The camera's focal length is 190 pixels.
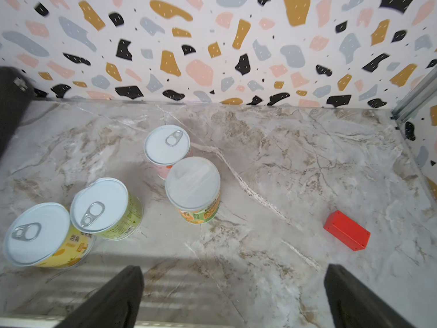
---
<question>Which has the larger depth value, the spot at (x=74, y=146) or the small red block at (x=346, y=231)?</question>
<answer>The spot at (x=74, y=146), it's more distant.</answer>
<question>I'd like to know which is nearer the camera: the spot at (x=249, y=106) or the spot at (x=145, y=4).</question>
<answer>The spot at (x=145, y=4) is the nearer one.</answer>
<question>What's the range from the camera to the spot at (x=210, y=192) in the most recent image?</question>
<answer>The depth is 268 millimeters.</answer>
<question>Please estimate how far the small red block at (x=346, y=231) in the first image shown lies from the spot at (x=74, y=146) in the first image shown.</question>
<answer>Approximately 514 millimeters.</answer>
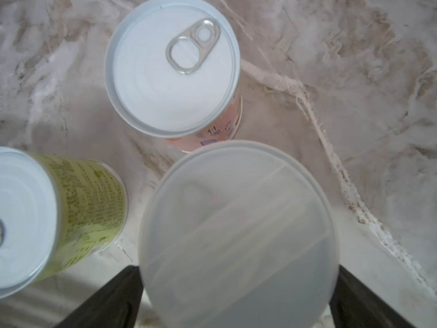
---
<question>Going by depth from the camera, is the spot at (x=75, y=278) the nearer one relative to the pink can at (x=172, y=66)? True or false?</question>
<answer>False.</answer>
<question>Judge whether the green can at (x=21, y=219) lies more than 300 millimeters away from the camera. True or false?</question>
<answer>False.</answer>
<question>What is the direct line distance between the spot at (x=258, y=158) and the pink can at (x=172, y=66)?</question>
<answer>Roughly 70 millimeters.</answer>
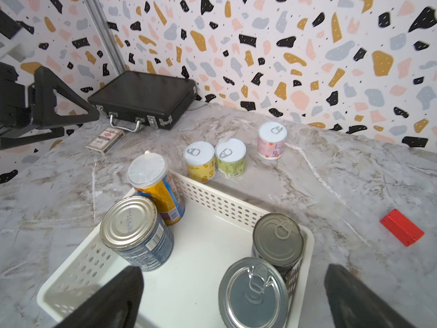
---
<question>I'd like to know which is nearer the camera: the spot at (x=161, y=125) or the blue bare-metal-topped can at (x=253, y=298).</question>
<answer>The blue bare-metal-topped can at (x=253, y=298) is nearer.</answer>
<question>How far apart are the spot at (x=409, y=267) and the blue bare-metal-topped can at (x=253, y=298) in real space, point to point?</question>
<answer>Best guess: 318 millimeters.</answer>
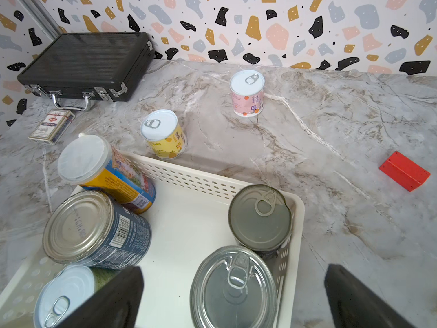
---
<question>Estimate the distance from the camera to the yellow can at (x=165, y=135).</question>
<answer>Estimated at 377 millimeters.</answer>
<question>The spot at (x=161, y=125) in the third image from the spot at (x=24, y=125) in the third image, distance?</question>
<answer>My estimate is 390 millimeters.</answer>
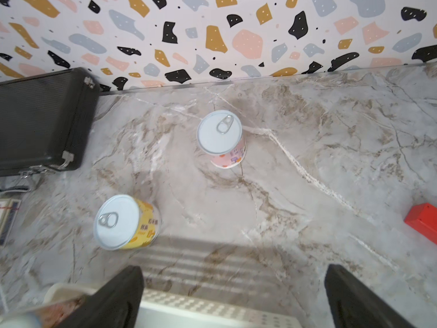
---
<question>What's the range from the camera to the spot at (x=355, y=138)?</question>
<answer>The camera is 313 millimeters from the spot at (x=355, y=138).</answer>
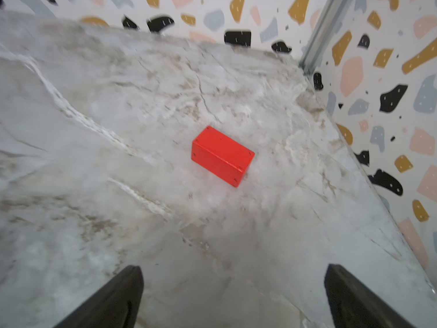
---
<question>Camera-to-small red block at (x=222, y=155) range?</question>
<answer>188 millimeters from the camera.</answer>
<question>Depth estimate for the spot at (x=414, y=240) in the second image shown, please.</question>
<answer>Roughly 135 millimeters.</answer>
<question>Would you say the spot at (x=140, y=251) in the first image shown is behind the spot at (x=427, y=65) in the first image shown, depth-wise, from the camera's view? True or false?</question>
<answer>False.</answer>
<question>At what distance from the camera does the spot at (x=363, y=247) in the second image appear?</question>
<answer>140 millimeters, roughly.</answer>
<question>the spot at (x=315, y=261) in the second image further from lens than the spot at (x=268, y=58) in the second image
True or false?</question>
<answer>False.</answer>
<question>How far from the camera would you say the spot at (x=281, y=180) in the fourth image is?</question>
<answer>356 millimeters.</answer>
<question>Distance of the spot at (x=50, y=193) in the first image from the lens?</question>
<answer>It's about 365 millimeters away.</answer>
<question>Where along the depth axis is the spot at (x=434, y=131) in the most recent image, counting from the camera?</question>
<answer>About 224 millimeters.</answer>
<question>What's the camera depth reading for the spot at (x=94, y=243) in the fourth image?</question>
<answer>Roughly 248 millimeters.</answer>
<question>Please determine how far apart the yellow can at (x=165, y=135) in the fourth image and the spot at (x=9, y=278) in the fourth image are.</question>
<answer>approx 343 millimeters</answer>
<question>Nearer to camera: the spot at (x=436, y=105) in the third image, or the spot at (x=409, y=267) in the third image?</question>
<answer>The spot at (x=409, y=267) in the third image sits closer.</answer>
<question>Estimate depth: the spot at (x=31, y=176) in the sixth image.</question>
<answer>181 millimeters, roughly.</answer>
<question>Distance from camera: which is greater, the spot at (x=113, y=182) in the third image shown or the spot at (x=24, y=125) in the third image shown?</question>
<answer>Probably the spot at (x=113, y=182) in the third image shown.</answer>
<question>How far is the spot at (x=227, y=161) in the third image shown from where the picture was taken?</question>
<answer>451 millimeters from the camera.</answer>
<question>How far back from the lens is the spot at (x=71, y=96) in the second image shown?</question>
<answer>About 187 millimeters from the camera.</answer>
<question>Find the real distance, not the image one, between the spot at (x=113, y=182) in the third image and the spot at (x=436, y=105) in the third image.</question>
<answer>Just about 827 millimeters.</answer>
